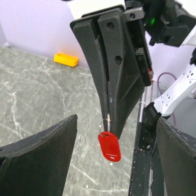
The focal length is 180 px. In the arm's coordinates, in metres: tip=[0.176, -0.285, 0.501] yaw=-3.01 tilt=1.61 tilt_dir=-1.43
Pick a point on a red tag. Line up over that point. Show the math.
Red tag: pixel (110, 147)
Where the gripper would land: (106, 151)
Error right in the picture ≈ 0.003 m
Error up in the picture ≈ 0.003 m
Picture right, in the arm's axes = (cos(yaw), sin(yaw)) = (cos(-3.01), sin(-3.01)) = (-0.991, -0.131)
Picture up, in the arm's axes = (-sin(yaw), cos(yaw)) = (0.131, -0.991)
Move = error right · picture right + error up · picture up = 0.003 · (-0.991, -0.131) + 0.003 · (0.131, -0.991) = (-0.003, -0.003) m
Goal = tip + move = (0.176, -0.285) + (-0.003, -0.003) = (0.173, -0.288) m
Distance to move = √((-0.003)² + (-0.003)²) = 0.004 m
Lined up before the move (within 0.02 m)? 0.004 < 0.02, so yes
